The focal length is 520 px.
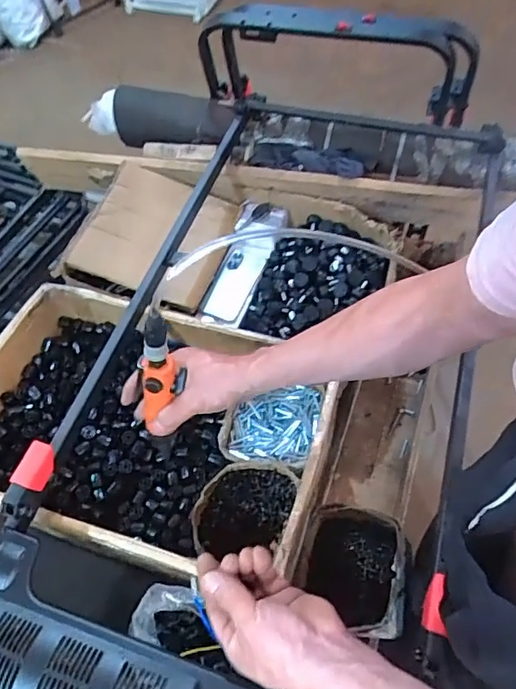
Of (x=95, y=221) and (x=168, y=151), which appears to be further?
(x=168, y=151)

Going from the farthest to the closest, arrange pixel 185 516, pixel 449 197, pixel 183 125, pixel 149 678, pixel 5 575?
pixel 183 125 > pixel 449 197 > pixel 185 516 > pixel 5 575 > pixel 149 678

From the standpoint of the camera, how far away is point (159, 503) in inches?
31.36

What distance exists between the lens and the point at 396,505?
0.835 m

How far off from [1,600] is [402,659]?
0.501 meters

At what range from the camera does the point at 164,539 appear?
75.0 centimetres

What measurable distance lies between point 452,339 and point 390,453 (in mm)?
422

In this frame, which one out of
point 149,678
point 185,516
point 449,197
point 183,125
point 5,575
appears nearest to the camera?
point 149,678

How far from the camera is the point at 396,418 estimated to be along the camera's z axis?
0.933 meters

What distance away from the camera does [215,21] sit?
3.056 feet

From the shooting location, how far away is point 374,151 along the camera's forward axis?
98.9 centimetres

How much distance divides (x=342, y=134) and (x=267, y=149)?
153 millimetres

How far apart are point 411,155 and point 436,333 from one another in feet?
1.869

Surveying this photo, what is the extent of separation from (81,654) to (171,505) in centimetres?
27.8

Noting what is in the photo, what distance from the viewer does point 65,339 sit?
36.48 inches

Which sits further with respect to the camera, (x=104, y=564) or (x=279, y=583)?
(x=104, y=564)

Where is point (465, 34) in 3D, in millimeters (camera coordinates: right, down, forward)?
(361, -538, 908)

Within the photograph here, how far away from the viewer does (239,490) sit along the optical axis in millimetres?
776

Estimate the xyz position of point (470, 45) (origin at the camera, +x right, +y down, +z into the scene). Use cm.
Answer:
(37.5, -52.7, 92.1)

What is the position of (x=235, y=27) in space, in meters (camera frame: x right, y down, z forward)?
(-0.041, -0.575, 0.943)

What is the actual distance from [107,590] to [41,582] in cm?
9.5

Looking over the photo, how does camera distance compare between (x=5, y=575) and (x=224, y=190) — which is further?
(x=224, y=190)

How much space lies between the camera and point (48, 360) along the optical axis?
0.895m
